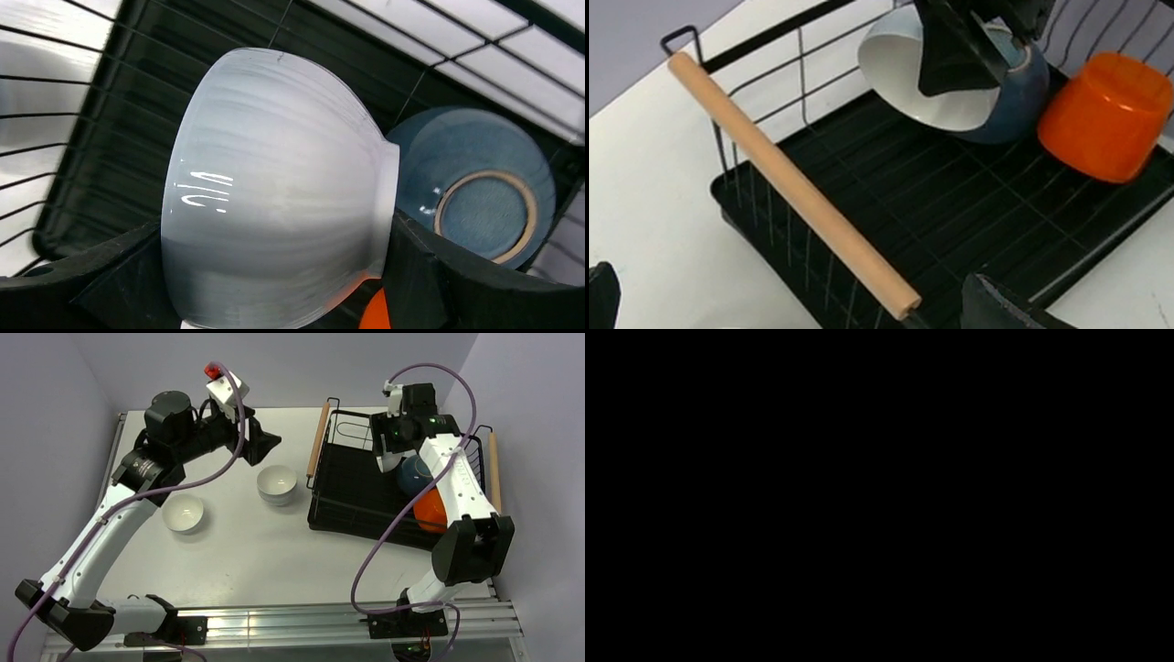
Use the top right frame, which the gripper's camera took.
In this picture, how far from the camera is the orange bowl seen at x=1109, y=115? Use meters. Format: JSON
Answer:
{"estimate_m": 0.544}
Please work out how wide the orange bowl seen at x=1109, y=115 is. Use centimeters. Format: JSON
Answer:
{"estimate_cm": 10.0}
